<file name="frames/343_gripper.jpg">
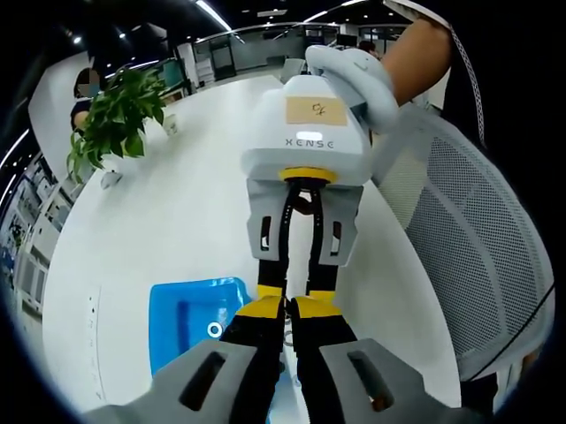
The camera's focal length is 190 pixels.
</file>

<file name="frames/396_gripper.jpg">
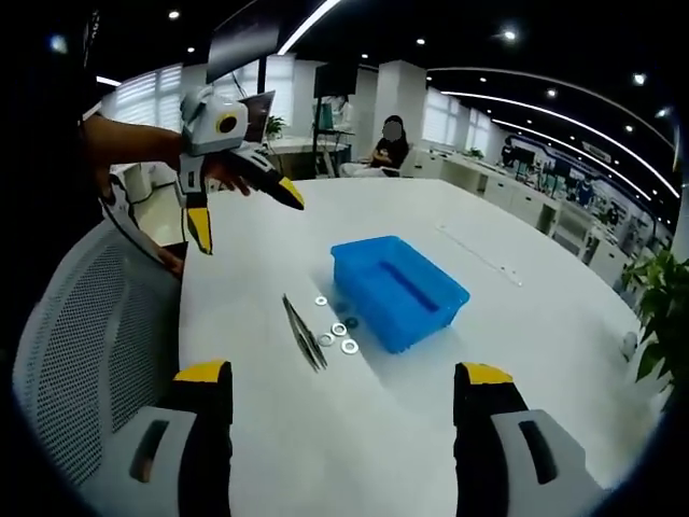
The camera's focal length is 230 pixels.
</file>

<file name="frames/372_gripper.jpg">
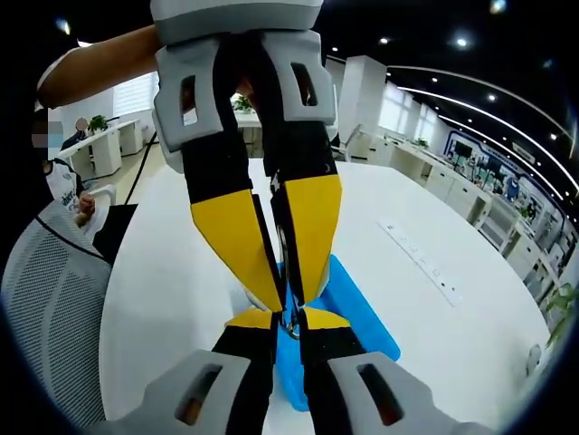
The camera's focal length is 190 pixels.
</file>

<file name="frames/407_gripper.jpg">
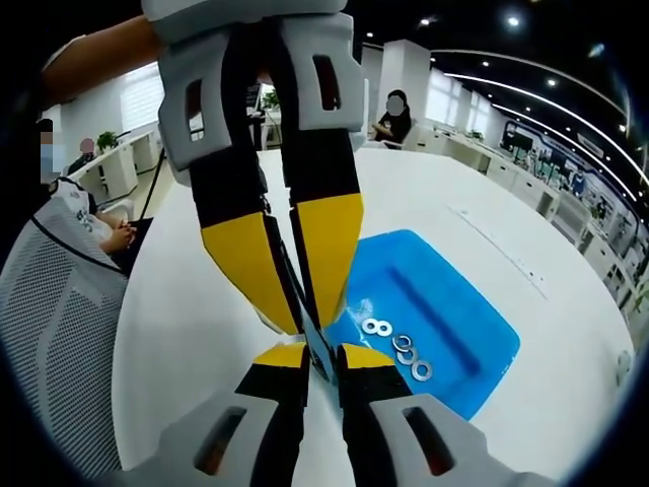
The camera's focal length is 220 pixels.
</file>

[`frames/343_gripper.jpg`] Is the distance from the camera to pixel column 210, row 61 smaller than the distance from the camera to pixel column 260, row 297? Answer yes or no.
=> no
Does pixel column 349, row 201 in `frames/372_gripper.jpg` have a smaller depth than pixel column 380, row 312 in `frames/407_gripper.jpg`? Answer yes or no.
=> no
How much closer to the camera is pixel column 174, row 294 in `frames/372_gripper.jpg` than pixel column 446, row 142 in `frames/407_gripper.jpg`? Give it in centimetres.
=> 213.6 cm
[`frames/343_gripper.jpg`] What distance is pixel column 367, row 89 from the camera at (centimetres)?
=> 6.8 cm
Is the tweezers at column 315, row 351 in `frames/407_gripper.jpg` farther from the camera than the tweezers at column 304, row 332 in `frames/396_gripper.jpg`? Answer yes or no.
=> no
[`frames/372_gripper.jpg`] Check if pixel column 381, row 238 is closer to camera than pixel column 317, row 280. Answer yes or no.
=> no
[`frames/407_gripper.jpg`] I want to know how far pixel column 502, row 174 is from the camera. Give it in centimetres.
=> 170.1 cm
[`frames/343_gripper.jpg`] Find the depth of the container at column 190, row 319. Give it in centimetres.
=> 18.7 cm
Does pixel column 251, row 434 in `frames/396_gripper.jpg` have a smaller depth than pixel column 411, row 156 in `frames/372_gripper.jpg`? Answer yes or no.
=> yes
